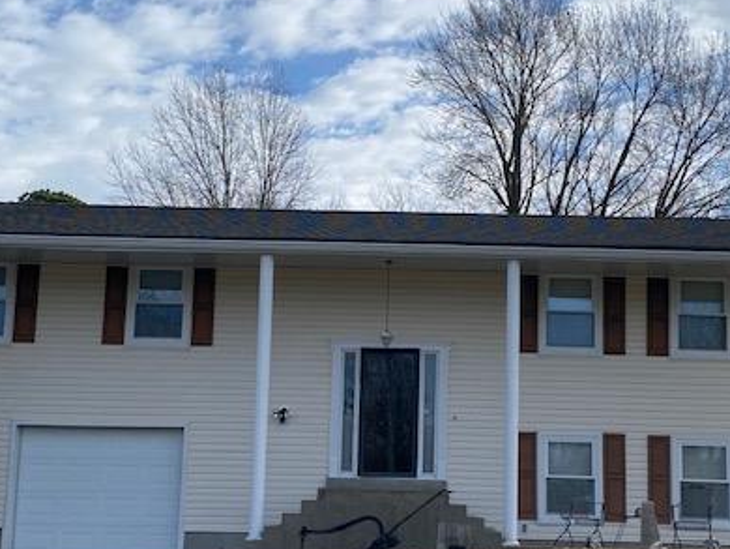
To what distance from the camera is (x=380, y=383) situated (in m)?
18.2

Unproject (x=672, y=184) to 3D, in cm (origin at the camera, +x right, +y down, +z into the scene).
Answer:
(985, -288, 3791)

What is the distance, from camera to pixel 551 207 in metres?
38.7

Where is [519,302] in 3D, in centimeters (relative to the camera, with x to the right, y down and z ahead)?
(229, 42, 1757)

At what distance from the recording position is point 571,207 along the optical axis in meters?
38.2

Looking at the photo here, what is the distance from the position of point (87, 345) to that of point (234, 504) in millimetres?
3323

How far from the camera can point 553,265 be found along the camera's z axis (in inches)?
710

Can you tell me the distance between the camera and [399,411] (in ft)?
59.3

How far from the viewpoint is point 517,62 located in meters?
39.2

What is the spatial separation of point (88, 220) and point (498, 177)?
72.6ft

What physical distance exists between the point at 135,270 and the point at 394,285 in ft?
13.0

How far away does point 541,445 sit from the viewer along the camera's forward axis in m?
17.9

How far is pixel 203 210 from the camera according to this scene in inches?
804

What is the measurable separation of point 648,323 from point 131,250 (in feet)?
25.8

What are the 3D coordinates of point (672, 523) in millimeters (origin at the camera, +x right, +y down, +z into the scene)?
(4585, 3707, 17543)

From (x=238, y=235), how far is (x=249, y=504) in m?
3.97

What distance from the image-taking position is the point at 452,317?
1831 cm

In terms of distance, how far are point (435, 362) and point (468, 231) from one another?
216 centimetres
